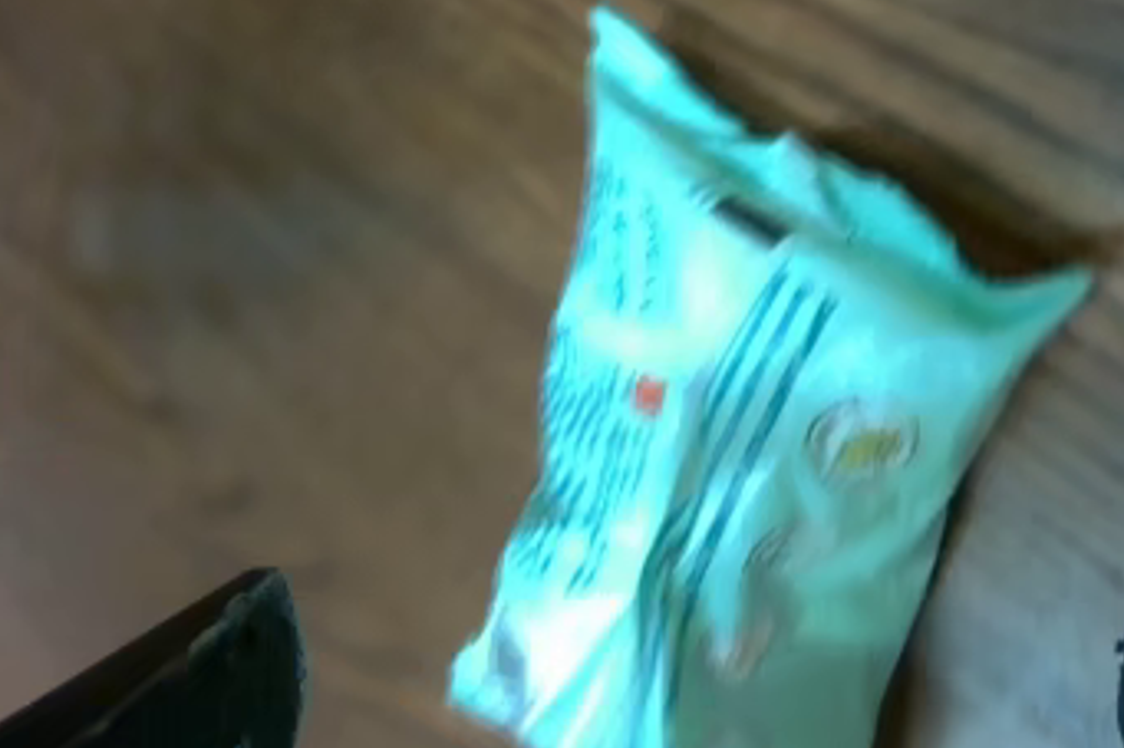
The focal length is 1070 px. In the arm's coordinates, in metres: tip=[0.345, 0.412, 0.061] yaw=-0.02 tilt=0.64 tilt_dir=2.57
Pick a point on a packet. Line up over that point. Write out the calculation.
Packet: pixel (733, 525)
Going straight down, the gripper lands at: (925, 467)
Error right in the image ≈ -0.023 m
Error up in the image ≈ -0.008 m
Image right, in the arm's axes = (cos(yaw), sin(yaw)) = (cos(-0.02), sin(-0.02)) = (1.000, -0.020)
Image up, in the arm's axes = (-sin(yaw), cos(yaw)) = (0.020, 1.000)
Move = error right × image right + error up × image up = -0.023 × (1.000, -0.020) + (-0.008) × (0.020, 1.000) = (-0.023, -0.008) m
Target = tip + move = (0.345, 0.412) + (-0.023, -0.008) = (0.322, 0.404) m
Distance to move = √((-0.023)² + (-0.008)²) = 0.024 m
Already lined up (within 0.02 m)? 0.024 ≥ 0.02, so no
